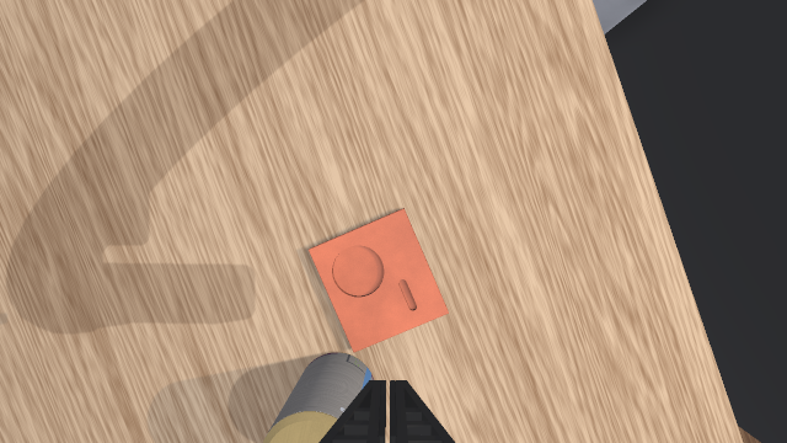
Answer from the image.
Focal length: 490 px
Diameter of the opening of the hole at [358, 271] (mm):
43
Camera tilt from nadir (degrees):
4
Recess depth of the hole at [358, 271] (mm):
6
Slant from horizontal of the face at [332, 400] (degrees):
90
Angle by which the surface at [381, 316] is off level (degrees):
0
